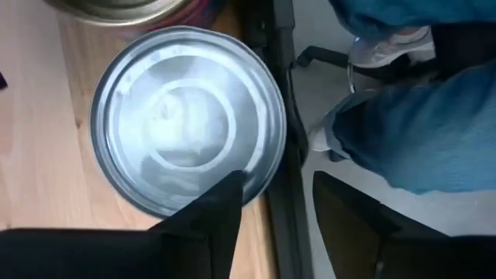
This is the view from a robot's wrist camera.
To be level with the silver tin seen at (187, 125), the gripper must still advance 1.3 cm.
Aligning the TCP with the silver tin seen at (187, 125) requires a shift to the left.
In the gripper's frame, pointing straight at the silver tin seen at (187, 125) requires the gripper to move up.
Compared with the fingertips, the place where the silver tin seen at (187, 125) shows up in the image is higher.
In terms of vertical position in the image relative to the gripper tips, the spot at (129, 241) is further down.
